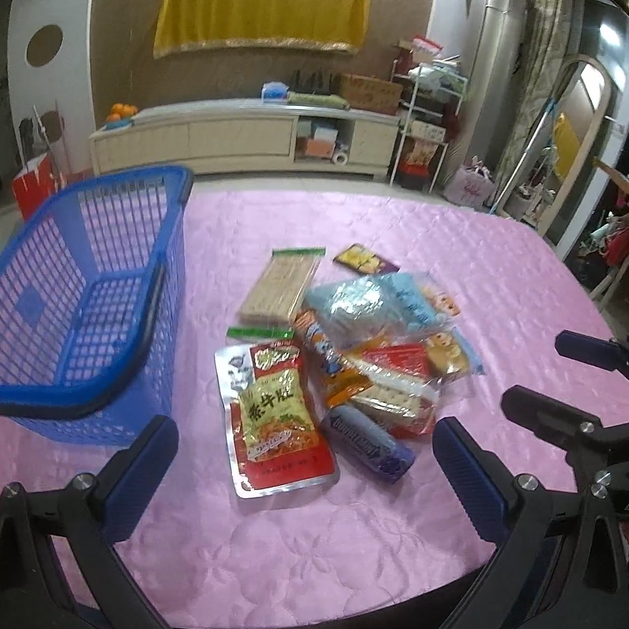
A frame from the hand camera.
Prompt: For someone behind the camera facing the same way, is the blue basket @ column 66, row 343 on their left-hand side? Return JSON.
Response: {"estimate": "yes"}

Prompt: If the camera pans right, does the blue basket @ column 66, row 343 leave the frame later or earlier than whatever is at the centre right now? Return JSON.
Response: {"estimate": "earlier"}

